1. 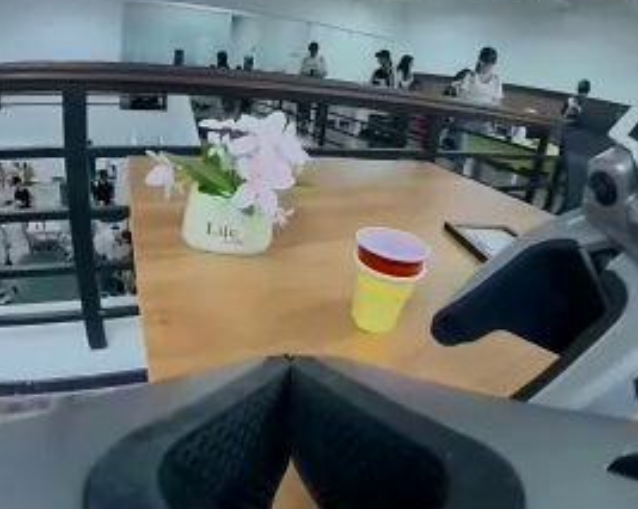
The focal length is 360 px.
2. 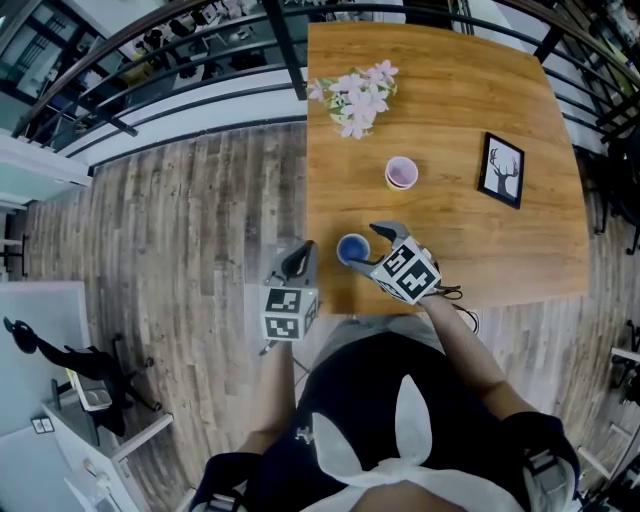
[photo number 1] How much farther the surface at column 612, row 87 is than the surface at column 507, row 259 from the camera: 3.90 meters.
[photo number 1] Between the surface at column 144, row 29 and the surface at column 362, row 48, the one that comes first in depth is the surface at column 144, row 29.
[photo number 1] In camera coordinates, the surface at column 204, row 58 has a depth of 5.40 meters.
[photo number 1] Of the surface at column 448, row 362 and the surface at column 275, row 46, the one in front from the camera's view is the surface at column 448, row 362.
